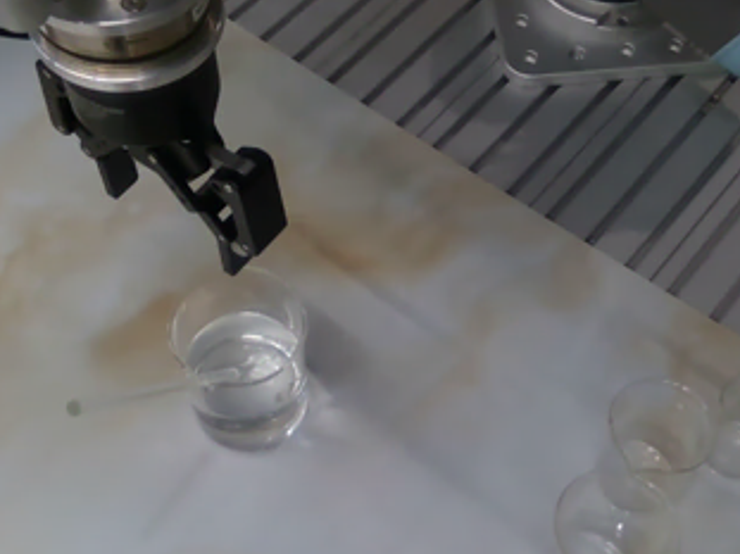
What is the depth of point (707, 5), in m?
0.876
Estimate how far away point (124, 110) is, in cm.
51.0
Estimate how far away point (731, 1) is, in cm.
85.8
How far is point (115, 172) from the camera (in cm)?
64.4
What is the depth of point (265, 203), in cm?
56.5
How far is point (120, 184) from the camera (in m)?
0.654
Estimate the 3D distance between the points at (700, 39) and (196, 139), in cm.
52.8
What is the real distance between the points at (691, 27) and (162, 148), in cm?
52.8
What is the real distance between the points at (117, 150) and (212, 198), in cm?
9.0
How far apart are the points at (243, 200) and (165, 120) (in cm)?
5.6
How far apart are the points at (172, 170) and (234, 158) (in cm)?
3.9
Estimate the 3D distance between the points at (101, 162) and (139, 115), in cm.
12.6
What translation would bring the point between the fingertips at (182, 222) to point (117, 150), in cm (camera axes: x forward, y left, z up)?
-1.5, 3.4, 4.0
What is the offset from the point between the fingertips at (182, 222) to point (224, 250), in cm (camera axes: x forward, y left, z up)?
-4.1, -3.1, -2.0
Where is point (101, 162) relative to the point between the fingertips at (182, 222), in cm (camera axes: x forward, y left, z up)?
-1.9, 4.3, 3.2
